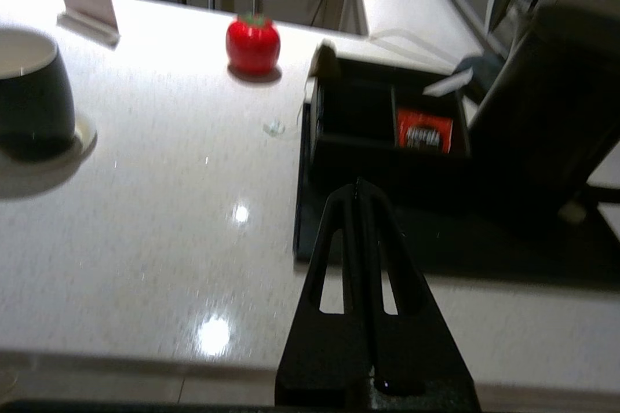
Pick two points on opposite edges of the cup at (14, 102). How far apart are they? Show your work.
True size ≈ 11.4 cm
Edges: (14, 26), (14, 153)
Apparent size = 153 − 26 = 127 px
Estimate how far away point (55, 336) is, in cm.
26.0
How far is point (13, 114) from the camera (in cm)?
31.0
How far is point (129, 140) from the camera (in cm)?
40.3
